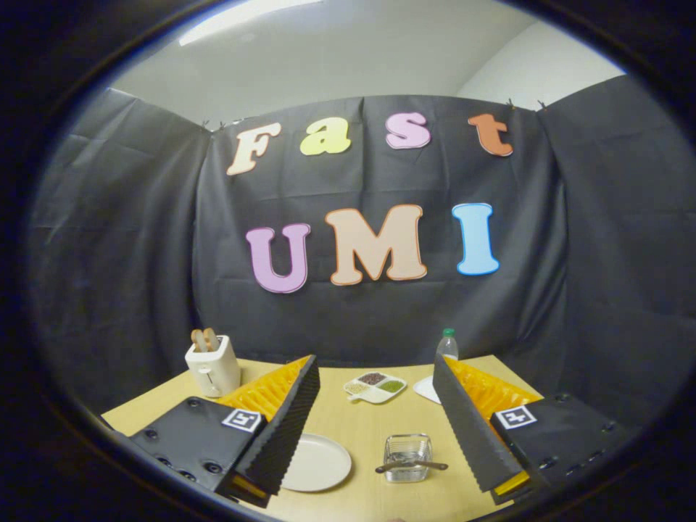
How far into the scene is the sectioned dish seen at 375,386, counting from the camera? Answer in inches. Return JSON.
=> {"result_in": 25.1}
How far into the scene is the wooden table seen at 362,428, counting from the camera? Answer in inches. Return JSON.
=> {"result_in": 17.5}
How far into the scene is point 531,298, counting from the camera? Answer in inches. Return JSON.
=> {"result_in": 27.4}
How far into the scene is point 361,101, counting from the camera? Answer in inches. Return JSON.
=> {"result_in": 41.0}
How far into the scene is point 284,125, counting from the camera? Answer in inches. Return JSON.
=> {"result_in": 44.3}
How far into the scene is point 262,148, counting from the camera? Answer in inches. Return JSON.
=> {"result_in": 44.3}
